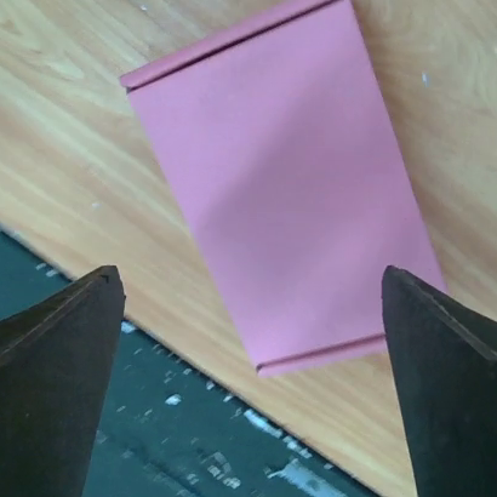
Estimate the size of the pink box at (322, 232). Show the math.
Real size ~ 12.8 cm
Edges: (230, 28), (376, 350)
Size in the image = sqrt((376 - 230)**2 + (350 - 28)**2) = 354 px
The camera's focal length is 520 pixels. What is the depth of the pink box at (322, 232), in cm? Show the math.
Depth = focal length * real size / size in the image = 520 * 12.8 / 354 = 18.8 cm
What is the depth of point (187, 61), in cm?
17.2
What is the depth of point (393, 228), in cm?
18.1
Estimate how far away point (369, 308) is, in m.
0.193
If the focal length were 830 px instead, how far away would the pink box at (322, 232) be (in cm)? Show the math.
Depth = focal length * real size / size in the image = 830 * 12.8 / 354 = 30.0 cm
